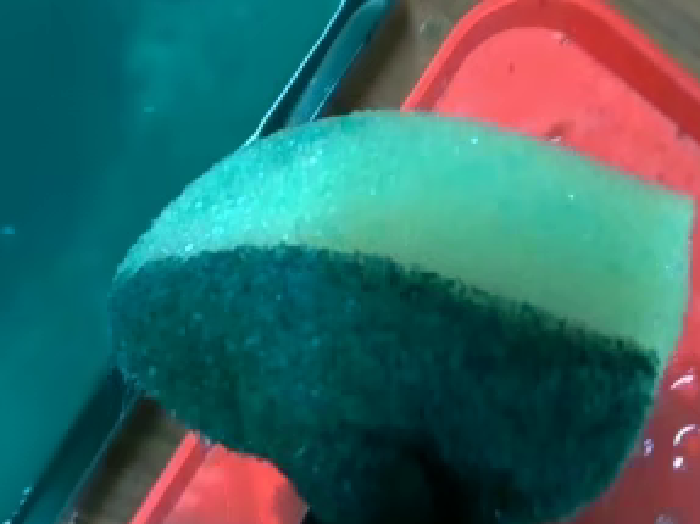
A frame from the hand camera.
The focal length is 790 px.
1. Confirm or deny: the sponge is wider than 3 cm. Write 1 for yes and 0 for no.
1
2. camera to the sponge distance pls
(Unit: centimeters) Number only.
7.0
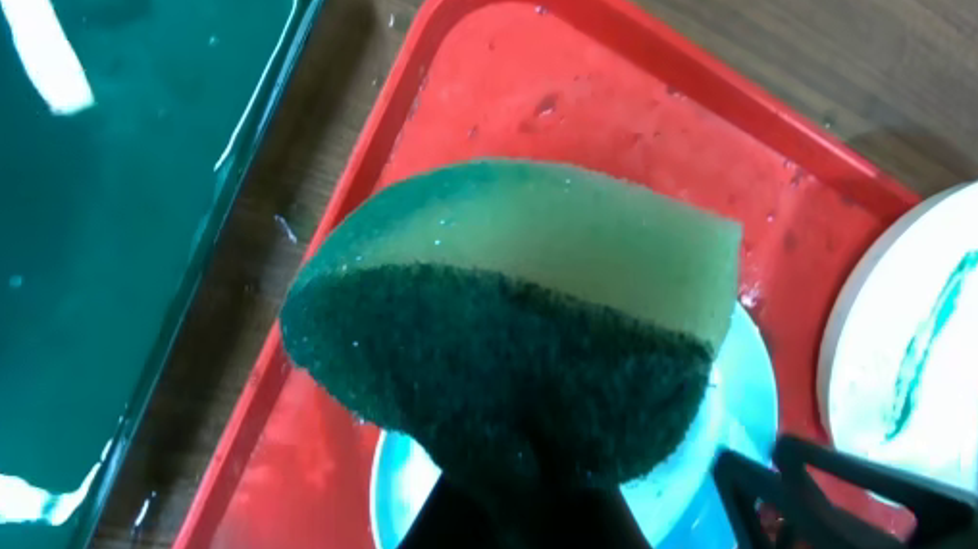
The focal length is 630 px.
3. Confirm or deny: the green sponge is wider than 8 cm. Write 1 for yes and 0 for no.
0
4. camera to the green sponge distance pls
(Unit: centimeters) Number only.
7.0
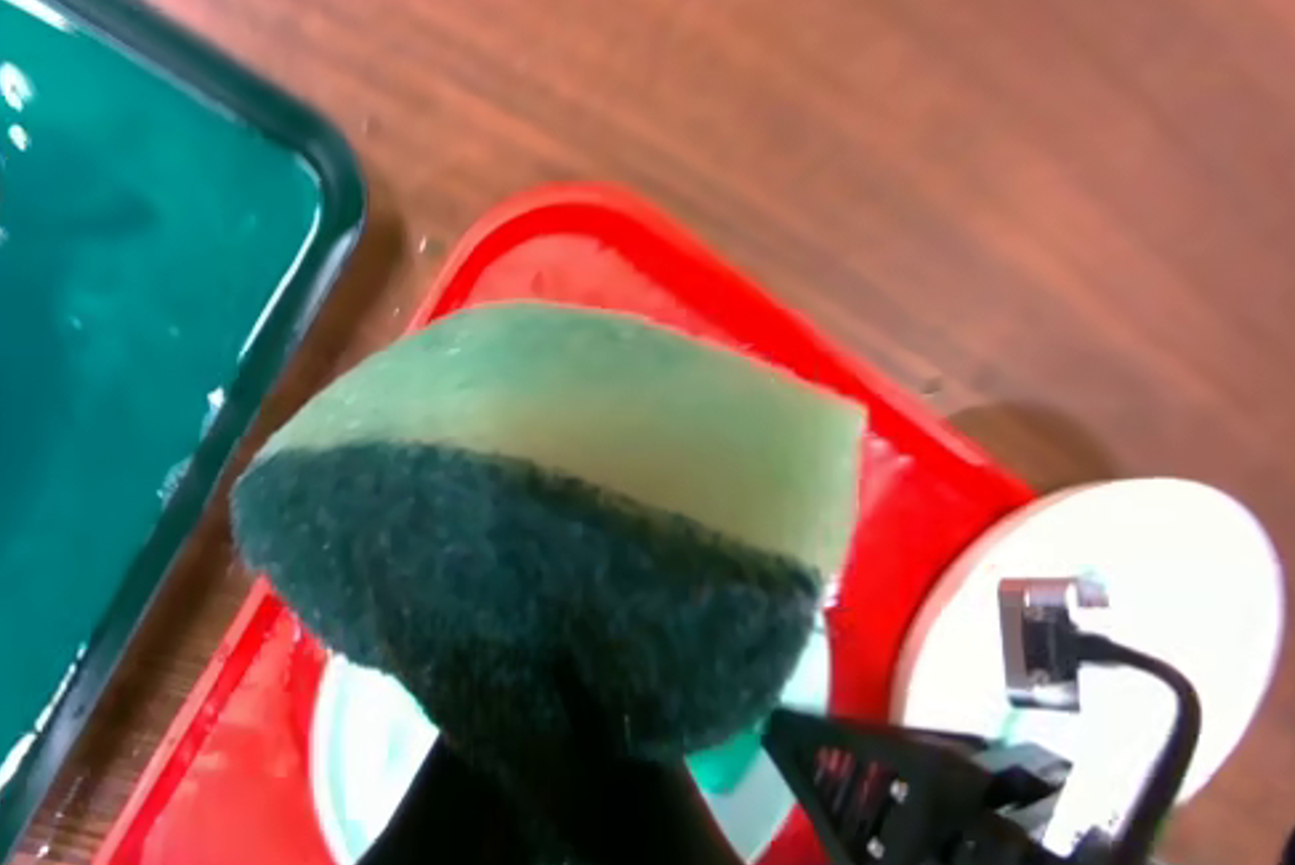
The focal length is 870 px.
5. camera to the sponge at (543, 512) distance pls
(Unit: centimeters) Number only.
7.1
